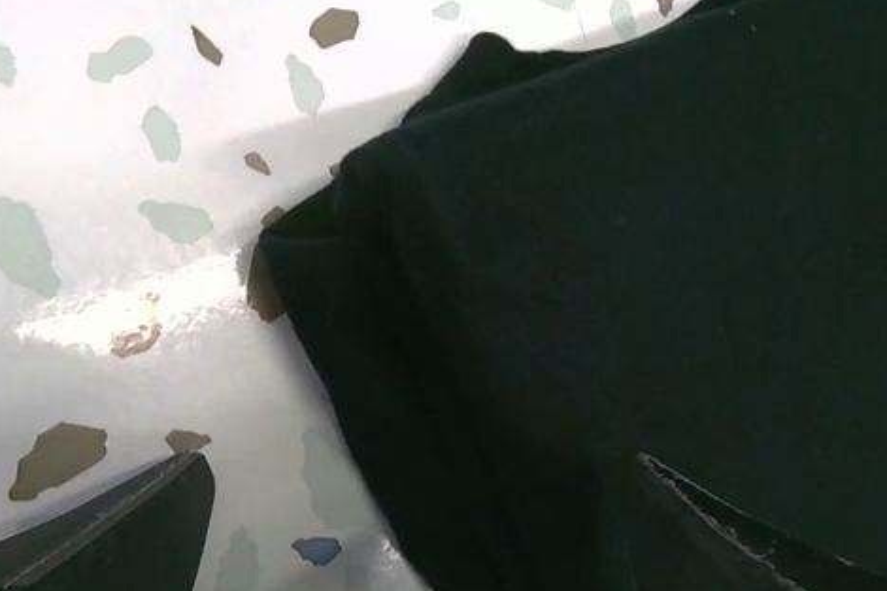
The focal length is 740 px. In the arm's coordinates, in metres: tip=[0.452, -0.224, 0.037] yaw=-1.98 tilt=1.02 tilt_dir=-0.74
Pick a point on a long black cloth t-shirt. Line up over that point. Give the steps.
Long black cloth t-shirt: at (727, 242)
Spot straight below the gripper: (369, 463)
Offset right in the picture ≈ 0.092 m
Offset up in the picture ≈ 0.057 m
Picture right, in the arm's axes = (cos(yaw), sin(yaw)) = (cos(-1.98), sin(-1.98)) = (-0.398, -0.917)
Picture up, in the arm's axes = (-sin(yaw), cos(yaw)) = (0.917, -0.398)
Move = offset right × picture right + offset up × picture up = 0.092 × (-0.398, -0.917) + 0.057 × (0.917, -0.398) = (0.016, -0.107) m
New position = tip + move = (0.452, -0.224) + (0.016, -0.107) = (0.468, -0.331) m
Length of the move = √(0.016² + (-0.107)²) = 0.108 m
Already lined up (within 0.02 m)? 0.108 ≥ 0.02, so no
